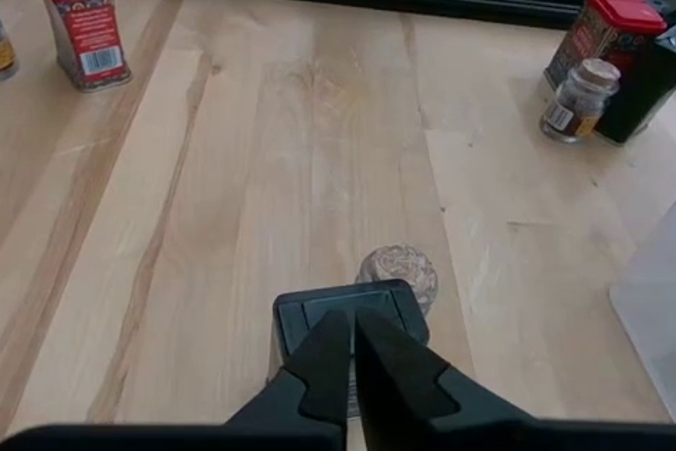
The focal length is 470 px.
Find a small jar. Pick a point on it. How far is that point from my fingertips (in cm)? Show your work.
Where the fingertips would meet: pixel (348, 326), depth ~ 10.9 cm
Small jar: pixel (576, 109), depth ~ 38.1 cm
Forward = object depth - fingertip depth = 38.1 - 10.9 = 27.2 cm
Right of the fingertips ~ 21.5 cm
Down from the fingertips ~ -13.2 cm
Straight-line distance = sqrt(forward**2 + right**2 + down**2) = sqrt(27.2**2 + 21.5**2 + (-13.2)**2) = 37.1 cm
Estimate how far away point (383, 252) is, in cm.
23.2
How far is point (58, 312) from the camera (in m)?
0.256
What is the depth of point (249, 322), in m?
0.264
